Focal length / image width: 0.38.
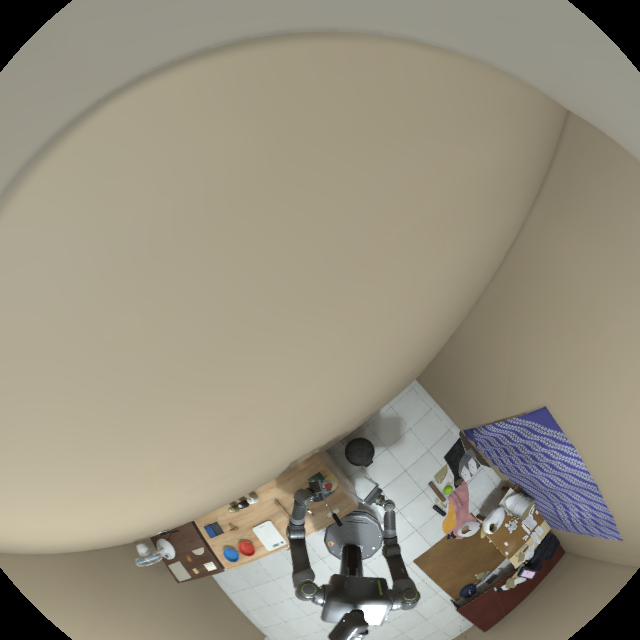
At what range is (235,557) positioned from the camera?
3.672 feet

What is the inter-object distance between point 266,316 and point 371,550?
93.37 inches

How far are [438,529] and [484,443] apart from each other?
3.241 ft

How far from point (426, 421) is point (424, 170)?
2501 millimetres

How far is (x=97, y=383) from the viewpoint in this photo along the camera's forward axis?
0.346 feet

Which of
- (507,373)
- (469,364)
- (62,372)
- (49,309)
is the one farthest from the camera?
(469,364)

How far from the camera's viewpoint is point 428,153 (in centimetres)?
14.1

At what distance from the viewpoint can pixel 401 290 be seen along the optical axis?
296 mm

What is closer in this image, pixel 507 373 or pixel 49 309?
pixel 49 309

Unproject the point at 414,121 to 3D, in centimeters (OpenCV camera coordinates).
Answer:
(6.1, -12.8, 11.2)

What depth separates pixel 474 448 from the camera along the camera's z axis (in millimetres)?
1906

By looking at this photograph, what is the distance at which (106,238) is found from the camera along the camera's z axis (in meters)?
0.07

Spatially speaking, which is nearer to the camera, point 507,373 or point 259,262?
point 259,262

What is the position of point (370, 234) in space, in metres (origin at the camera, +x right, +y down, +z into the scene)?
(0.038, -0.065, 0.175)

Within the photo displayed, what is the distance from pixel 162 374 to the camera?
0.14 meters

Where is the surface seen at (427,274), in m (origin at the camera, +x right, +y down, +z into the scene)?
(0.152, -0.064, 0.318)

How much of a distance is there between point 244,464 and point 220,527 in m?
1.52

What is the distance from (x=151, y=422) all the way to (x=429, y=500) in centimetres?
258.2

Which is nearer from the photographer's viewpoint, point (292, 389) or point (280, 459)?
point (292, 389)

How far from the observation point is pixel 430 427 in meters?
2.11

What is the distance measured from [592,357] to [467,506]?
6.678 feet

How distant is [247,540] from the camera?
3.948ft

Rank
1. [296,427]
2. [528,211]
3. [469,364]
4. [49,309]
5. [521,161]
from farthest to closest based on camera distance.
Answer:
1. [469,364]
2. [528,211]
3. [296,427]
4. [521,161]
5. [49,309]
